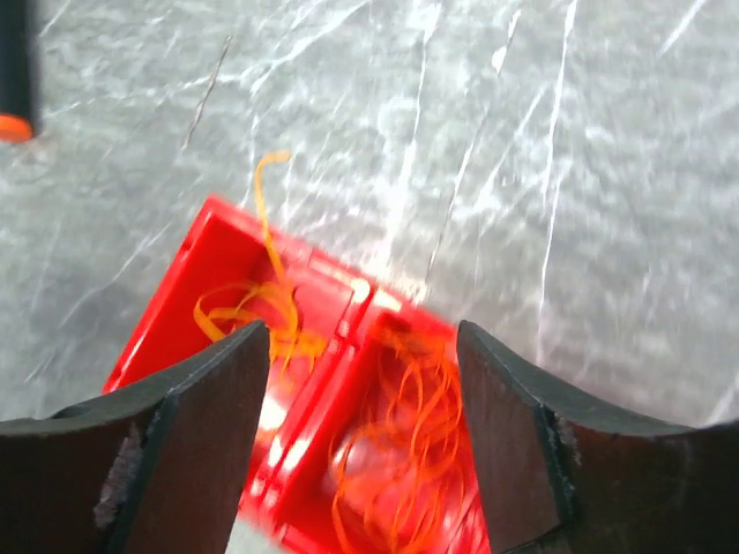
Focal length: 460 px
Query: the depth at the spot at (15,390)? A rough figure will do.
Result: Roughly 383 mm
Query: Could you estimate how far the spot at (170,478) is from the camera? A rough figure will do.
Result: Roughly 80 mm
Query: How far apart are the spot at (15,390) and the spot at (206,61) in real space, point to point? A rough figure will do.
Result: Roughly 324 mm
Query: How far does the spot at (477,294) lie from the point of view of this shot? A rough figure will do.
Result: Roughly 317 mm
